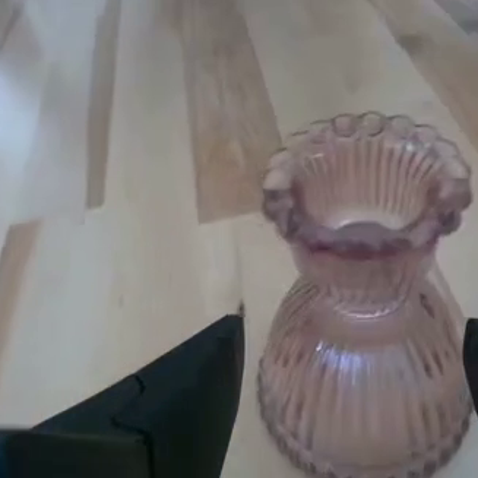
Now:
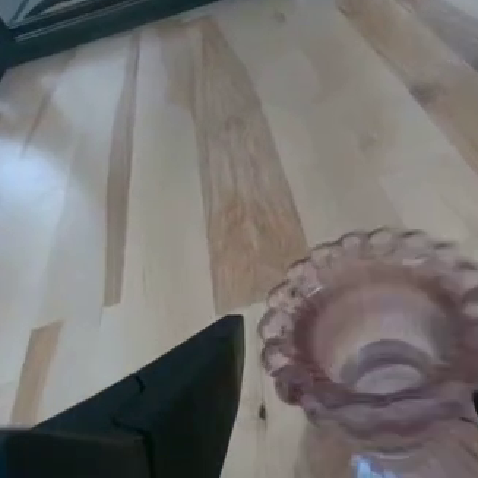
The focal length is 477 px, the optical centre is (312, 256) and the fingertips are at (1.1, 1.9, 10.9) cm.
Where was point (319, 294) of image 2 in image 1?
[314, 160]
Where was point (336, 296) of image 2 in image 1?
[329, 163]
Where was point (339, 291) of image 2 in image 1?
[332, 160]
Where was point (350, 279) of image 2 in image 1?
[341, 151]
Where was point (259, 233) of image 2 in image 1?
[244, 153]
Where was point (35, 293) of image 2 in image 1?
[12, 189]
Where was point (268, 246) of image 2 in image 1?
[252, 166]
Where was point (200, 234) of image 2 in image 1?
[185, 149]
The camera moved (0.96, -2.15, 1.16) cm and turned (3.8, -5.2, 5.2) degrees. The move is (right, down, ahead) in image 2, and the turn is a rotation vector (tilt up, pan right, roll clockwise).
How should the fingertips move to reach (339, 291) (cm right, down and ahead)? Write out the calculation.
Match in image 1: (332, 160)
Lens distortion: small
With the camera's turn undone = (332, 160) rotated by (-3.8, 5.2, -5.2) degrees = (368, 189)
Parallax in y = 189 - 291 = -102 px
Pixels from centre = 189 - 256 = -67 px
Depth = (focal length * move down - pixels from centre * move ahead) / parallax = (477 * (-2.15) - (-67) * 1.16) / (-102) = (-1025.55 - (-77.72)) / (-102) = -947.83 / (-102) = 9.3 cm
Right of the camera = (x - centre x) * depth / focal length = (339 - 312) * 9.3 / 477 = 0.5 cm
Down from the camera = (y - centre y) * depth / focal length = (291 - 256) * 9.3 / 477 = 0.7 cm
From the fingertips = (right, down, depth) - fingertips = (0.5, 0.7, 9.3) - (1.1, 1.9, 10.9) = (-0.6, -1.2, -1.6) cm
Would closing now pinch that exact spot? maybe
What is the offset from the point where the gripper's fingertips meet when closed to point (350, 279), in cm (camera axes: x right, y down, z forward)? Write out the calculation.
Match in image 1: (341, 151)
Lens distortion: small
With the camera's turn undone = (341, 151) rotated by (-3.8, 5.2, -5.2) degrees = (376, 179)
Parallax in y = 179 - 279 = -100 px
Pixels from centre = 179 - 256 = -77 px
Depth = (focal length * move down - pixels from centre * move ahead) / parallax = (477 * (-2.15) - (-77) * 1.16) / (-100) = (-1025.55 - (-89.32)) / (-100) = -936.23 / (-100) = 9.4 cm
Right of the camera = (x - centre x) * depth / focal length = (350 - 312) * 9.4 / 477 = 0.7 cm
Down from the camera = (y - centre y) * depth / focal length = (279 - 256) * 9.4 / 477 = 0.5 cm
From the fingertips = (right, down, depth) - fingertips = (0.7, 0.5, 9.4) - (1.1, 1.9, 10.9) = (-0.4, -1.4, -1.5) cm
Would closing now pinch that exact spot? no
